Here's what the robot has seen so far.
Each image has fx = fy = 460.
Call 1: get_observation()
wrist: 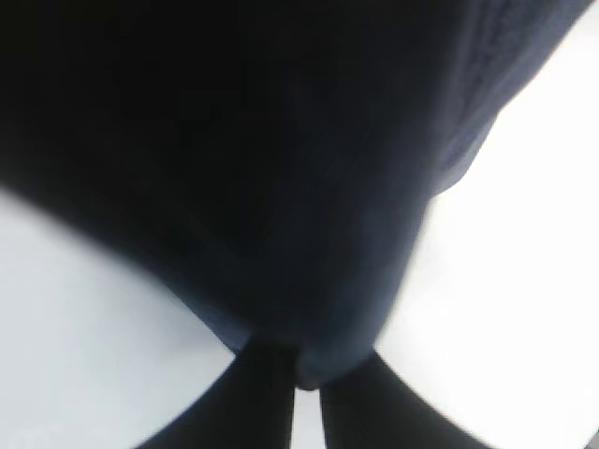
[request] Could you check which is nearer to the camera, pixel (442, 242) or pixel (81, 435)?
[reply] Pixel (81, 435).
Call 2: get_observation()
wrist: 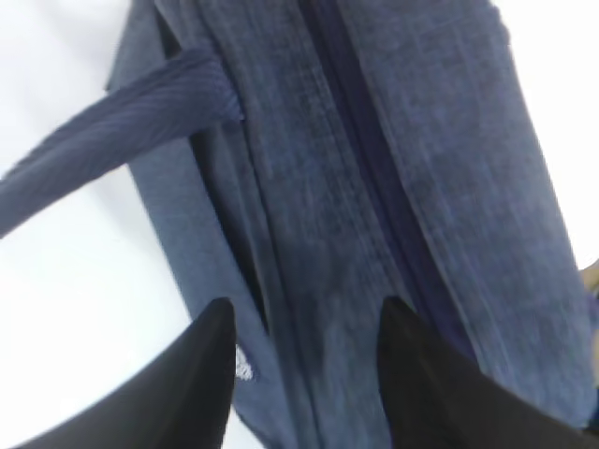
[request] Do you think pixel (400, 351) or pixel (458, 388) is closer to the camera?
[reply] Pixel (458, 388).
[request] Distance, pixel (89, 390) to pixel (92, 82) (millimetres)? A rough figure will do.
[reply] About 174 mm.
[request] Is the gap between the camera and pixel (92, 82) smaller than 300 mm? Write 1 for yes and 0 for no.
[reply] 1
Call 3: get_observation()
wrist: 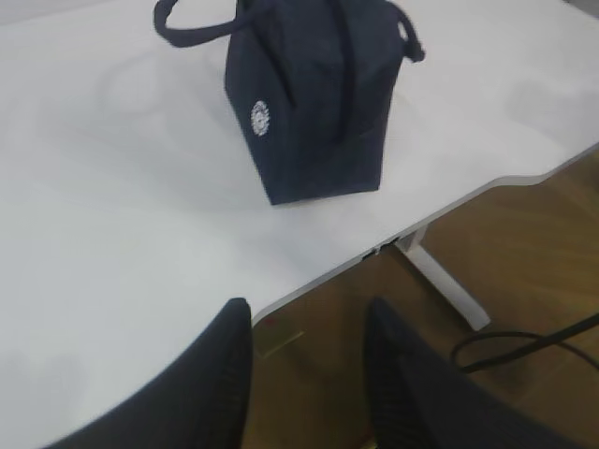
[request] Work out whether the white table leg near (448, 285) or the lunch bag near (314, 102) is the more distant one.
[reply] The white table leg.
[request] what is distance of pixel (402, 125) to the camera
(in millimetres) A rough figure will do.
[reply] About 532 mm.
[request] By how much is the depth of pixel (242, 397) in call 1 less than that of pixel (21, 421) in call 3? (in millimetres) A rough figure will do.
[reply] 229 mm.
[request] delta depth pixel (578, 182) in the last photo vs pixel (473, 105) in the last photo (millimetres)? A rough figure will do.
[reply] About 1084 mm.
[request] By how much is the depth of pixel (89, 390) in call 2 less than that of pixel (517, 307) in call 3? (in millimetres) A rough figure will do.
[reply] 1050 mm.
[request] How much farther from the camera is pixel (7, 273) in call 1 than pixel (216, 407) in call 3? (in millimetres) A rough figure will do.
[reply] 76 mm.
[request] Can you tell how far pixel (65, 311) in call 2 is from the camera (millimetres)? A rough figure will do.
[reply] About 260 mm.
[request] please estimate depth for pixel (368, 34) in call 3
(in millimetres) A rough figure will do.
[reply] About 362 mm.
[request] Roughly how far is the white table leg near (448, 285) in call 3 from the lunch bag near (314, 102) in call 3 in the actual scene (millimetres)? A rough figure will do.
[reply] About 1073 mm.
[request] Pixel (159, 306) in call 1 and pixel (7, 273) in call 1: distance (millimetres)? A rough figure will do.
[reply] About 52 mm.
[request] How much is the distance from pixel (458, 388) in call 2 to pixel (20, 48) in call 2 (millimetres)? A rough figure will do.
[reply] About 267 mm.
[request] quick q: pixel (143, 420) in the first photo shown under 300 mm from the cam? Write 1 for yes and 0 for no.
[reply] 1
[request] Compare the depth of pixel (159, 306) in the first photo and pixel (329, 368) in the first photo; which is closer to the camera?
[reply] Pixel (329, 368) in the first photo.
